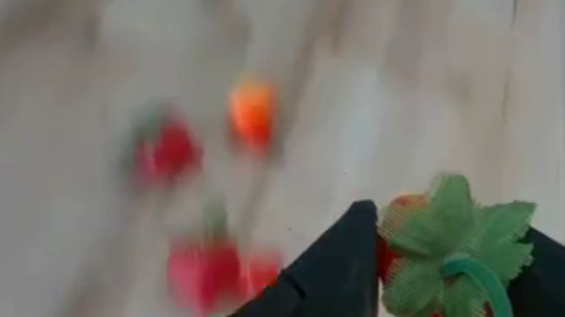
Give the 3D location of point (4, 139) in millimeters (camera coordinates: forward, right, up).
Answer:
(311, -138, 10)

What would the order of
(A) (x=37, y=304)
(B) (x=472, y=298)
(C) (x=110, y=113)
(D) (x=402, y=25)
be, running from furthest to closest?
(D) (x=402, y=25), (C) (x=110, y=113), (A) (x=37, y=304), (B) (x=472, y=298)

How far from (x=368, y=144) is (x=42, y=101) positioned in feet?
0.59

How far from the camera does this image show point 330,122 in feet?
1.11

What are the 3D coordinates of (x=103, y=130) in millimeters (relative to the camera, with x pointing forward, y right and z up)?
(320, -94, 15)

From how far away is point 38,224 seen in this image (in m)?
0.29

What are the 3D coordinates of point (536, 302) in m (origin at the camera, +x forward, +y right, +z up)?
(0.072, 0.034, -0.019)

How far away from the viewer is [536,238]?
8.6cm

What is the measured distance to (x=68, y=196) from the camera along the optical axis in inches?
11.70

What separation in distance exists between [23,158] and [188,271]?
0.365 ft

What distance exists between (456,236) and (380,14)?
13.02 inches

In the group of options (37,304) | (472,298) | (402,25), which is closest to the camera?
(472,298)

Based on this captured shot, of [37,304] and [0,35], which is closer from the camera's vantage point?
[37,304]

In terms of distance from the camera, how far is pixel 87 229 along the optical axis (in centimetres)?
28.9

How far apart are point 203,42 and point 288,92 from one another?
0.06m

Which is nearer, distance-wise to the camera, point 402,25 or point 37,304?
point 37,304

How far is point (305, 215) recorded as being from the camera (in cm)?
30.4

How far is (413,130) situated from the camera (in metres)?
0.34

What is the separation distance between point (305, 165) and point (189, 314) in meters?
0.10

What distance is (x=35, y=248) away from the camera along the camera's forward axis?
0.28 meters

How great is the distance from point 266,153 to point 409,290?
0.778ft

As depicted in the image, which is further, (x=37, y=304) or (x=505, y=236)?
(x=37, y=304)

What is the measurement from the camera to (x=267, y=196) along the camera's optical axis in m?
0.31
